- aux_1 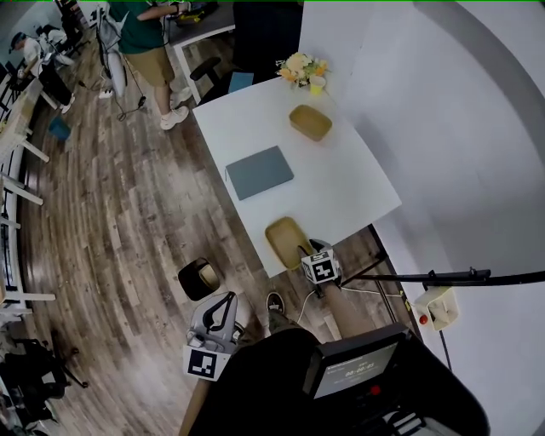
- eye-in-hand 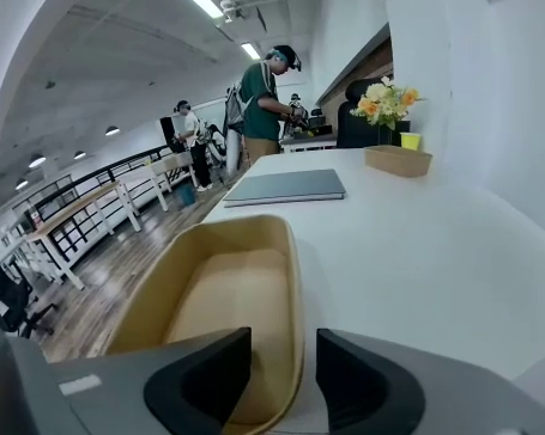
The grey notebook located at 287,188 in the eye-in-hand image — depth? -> About 0.347 metres
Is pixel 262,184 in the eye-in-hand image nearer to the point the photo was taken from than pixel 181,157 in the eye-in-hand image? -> Yes
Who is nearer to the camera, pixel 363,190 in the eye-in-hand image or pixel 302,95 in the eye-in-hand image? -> Pixel 363,190 in the eye-in-hand image
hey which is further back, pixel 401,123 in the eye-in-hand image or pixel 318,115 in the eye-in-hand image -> Pixel 318,115 in the eye-in-hand image
